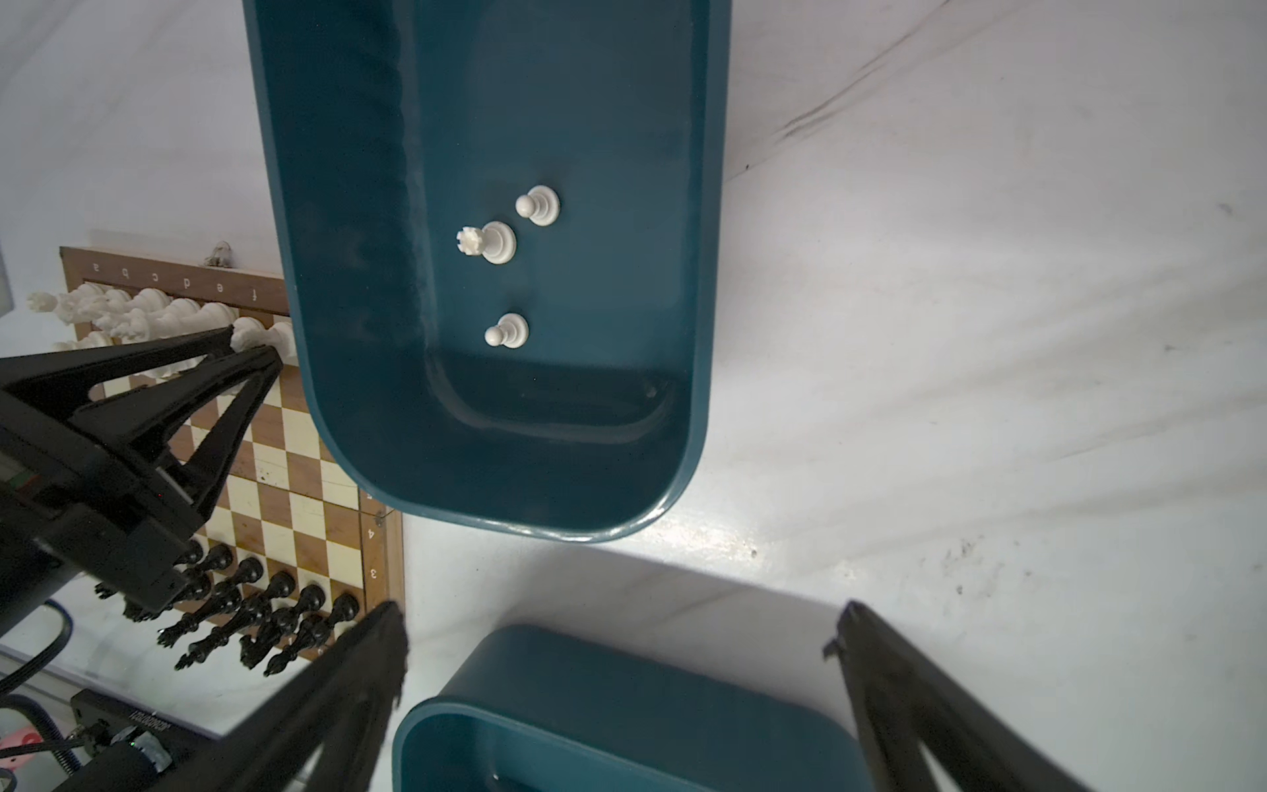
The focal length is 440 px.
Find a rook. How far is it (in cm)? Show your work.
Pixel: (489, 240)
Opposite edges: (461, 231), (515, 249)
Span in pixels = sqrt((515 - 461)**2 + (249 - 231)**2) = 57 px
Real span ~ 2.7 cm
Distance from the camera = focal length * real span / span in pixels = 440 * 2.7 / 57 = 20.8 cm
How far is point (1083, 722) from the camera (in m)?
0.192
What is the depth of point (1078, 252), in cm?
15.9
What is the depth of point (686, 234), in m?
0.188
